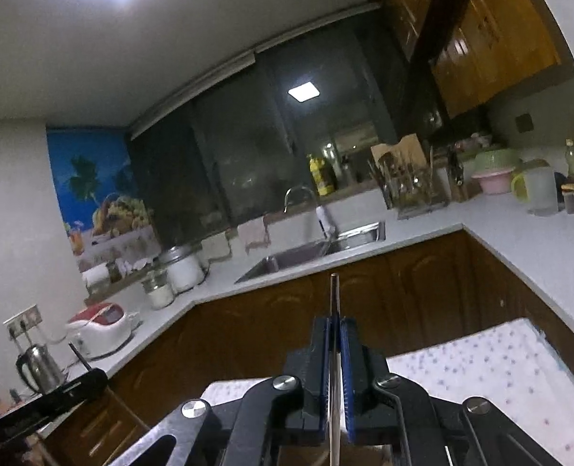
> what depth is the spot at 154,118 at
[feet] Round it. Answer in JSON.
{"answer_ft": 7}
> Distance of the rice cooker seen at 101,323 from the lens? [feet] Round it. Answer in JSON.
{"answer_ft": 3}
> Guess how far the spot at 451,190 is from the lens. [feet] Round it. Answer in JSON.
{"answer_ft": 5}
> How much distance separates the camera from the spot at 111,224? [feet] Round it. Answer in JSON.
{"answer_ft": 6}
